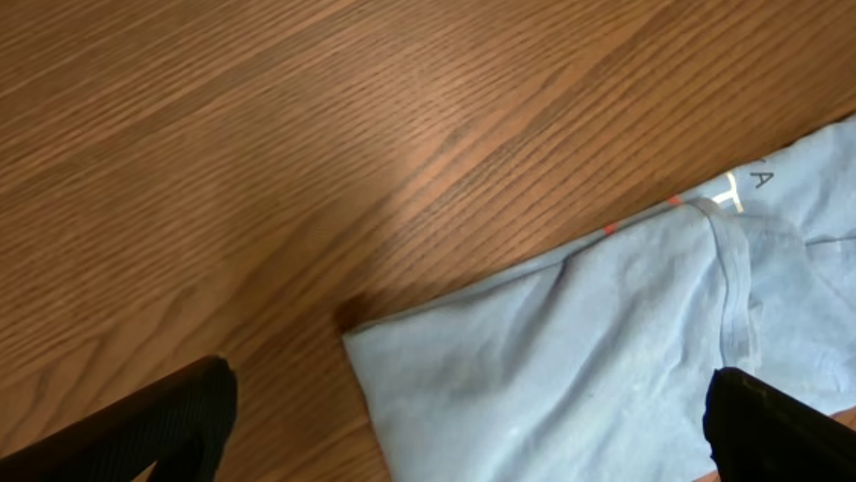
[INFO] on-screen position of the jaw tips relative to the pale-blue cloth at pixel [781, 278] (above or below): Below
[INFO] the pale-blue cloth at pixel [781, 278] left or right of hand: Right
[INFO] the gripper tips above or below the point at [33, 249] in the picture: Below
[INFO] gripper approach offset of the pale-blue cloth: 19 centimetres
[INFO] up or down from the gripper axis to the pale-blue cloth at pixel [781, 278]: Down
